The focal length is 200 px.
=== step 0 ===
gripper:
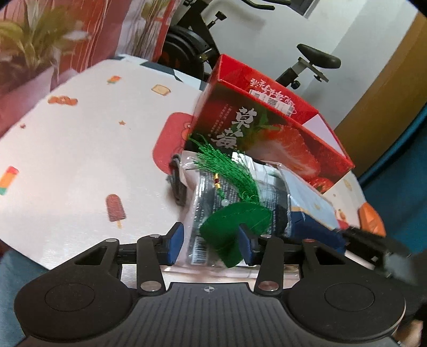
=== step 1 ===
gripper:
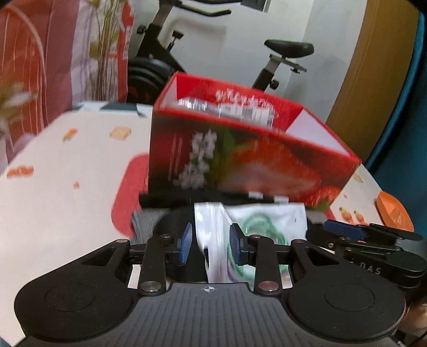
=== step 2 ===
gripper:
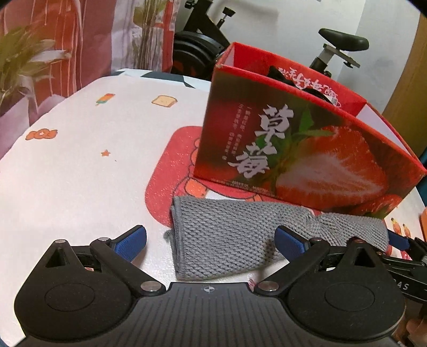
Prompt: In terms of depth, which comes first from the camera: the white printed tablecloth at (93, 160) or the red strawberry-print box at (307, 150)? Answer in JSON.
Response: {"answer": "red strawberry-print box"}

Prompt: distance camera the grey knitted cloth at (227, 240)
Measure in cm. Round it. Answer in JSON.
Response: {"answer_cm": 15}

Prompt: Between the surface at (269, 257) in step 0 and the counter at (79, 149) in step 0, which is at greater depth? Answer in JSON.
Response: {"answer": "counter at (79, 149) in step 0"}

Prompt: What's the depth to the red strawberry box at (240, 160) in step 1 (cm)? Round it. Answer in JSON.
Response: {"answer_cm": 23}

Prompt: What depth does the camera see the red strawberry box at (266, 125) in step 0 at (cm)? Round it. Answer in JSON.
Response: {"answer_cm": 28}

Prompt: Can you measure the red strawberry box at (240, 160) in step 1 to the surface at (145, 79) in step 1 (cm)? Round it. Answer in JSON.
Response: {"answer_cm": 80}

